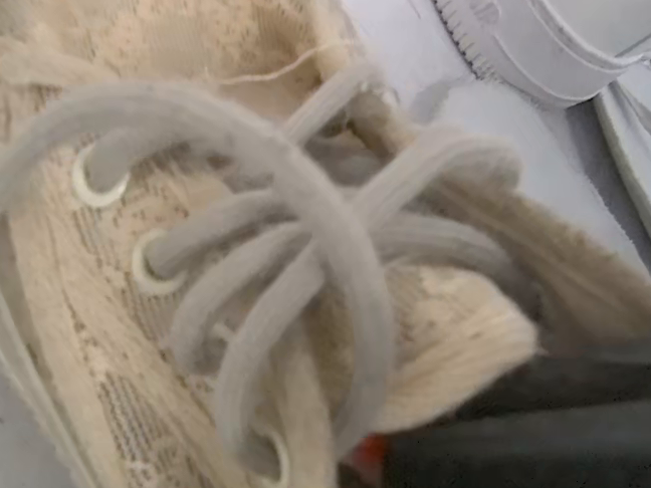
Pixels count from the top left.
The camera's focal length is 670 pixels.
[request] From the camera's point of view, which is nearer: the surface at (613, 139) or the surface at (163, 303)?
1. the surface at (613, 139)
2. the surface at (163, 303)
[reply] 2.
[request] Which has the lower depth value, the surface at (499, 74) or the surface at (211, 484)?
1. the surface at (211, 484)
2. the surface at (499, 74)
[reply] 1.
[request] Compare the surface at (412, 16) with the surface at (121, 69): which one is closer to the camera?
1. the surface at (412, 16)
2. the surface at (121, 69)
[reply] 2.
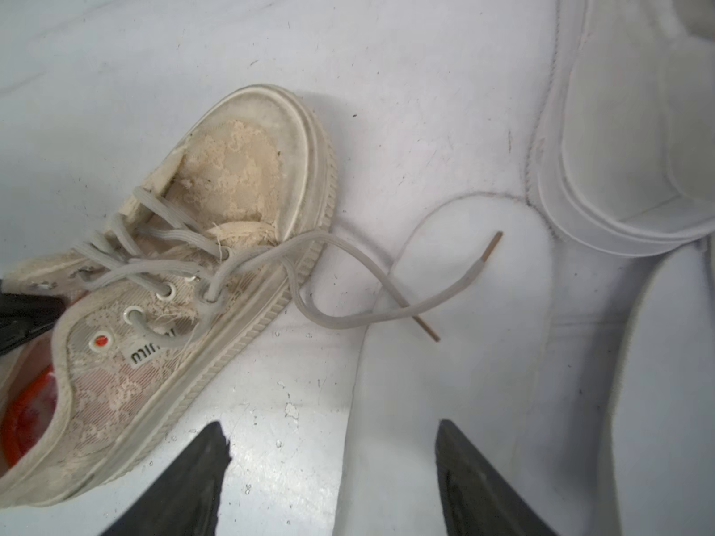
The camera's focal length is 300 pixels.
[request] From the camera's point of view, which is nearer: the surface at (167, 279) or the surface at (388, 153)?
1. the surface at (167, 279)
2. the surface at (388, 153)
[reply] 1.
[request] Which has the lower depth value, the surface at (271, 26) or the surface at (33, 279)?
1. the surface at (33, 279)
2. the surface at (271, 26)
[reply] 1.
